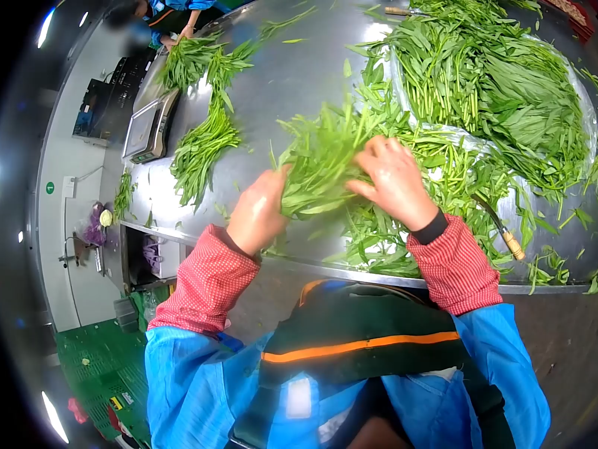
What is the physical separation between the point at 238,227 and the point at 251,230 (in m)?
0.022

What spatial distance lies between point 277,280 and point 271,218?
134.4cm

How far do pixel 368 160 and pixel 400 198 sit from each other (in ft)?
0.234

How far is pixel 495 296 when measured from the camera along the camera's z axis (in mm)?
232

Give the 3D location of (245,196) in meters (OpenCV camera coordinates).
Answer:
(-0.078, -0.039, 0.325)

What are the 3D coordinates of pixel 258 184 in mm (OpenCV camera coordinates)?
(-60, -56, 325)

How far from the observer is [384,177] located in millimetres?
292

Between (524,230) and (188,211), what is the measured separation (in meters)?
1.046

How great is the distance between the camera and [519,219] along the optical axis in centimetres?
33.8

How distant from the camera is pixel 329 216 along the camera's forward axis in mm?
552

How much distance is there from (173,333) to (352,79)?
2.238 feet

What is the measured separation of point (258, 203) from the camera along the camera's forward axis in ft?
1.031

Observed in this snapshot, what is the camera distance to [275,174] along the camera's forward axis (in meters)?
0.327

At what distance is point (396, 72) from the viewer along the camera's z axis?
428mm

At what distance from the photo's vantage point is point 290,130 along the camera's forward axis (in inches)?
15.38

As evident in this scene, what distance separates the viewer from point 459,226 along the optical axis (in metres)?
0.251

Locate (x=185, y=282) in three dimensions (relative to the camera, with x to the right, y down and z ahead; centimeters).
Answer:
(-17.1, 8.4, 30.4)
